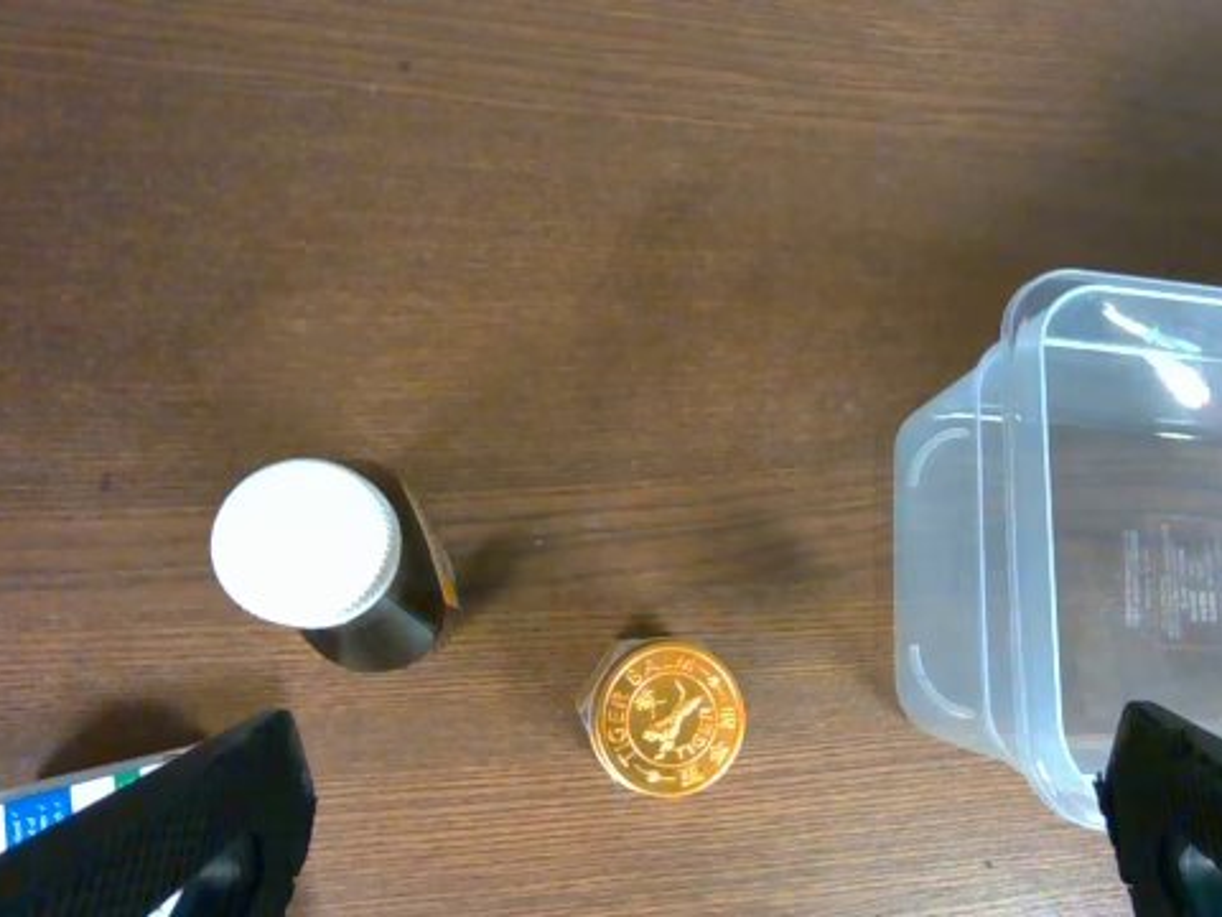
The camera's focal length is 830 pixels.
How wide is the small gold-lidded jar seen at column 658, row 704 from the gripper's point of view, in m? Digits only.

0.041

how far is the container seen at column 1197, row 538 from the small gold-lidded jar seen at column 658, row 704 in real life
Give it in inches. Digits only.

8.9

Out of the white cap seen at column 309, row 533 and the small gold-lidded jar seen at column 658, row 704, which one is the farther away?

small gold-lidded jar

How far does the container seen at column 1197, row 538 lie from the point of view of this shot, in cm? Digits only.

31.3

